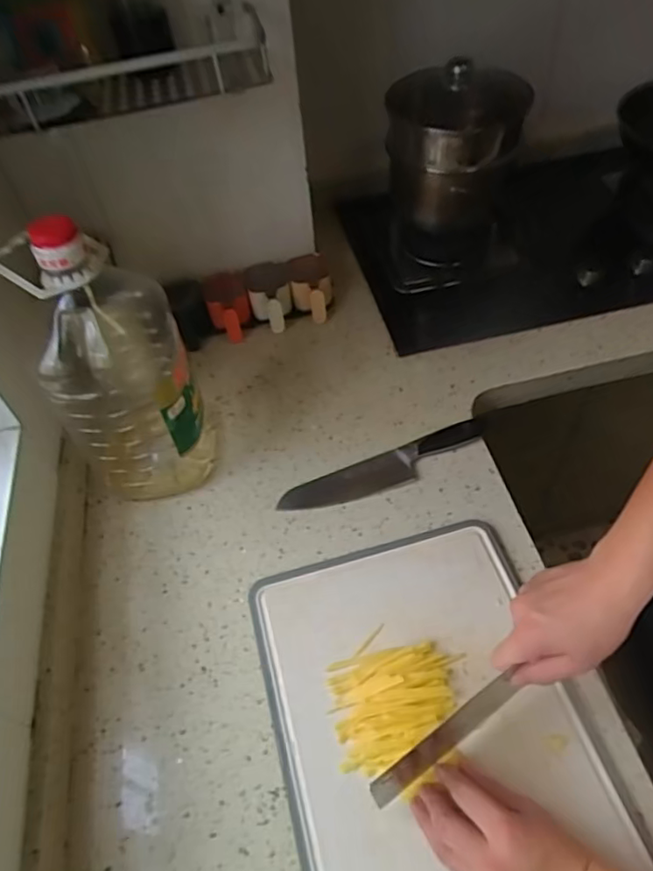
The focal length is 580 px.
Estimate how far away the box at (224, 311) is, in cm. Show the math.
Opposite edges: (220, 272), (240, 342)
Actual size ≈ 11.2 cm
Size in pixels = sqrt((240 - 220)^2 + (342 - 272)^2) = 73 px
Distance from the camera = focal length * actual size / size in pixels = 580 * 11.2 / 73 = 89.0 cm
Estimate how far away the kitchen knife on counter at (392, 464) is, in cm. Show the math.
Opposite edges: (276, 509), (483, 427)
Actual size ≈ 28.3 cm
Size in pixels = sqrt((483 - 276)^2 + (509 - 427)^2) = 223 px
Distance from the camera = focal length * actual size / size in pixels = 580 * 28.3 / 223 = 73.6 cm
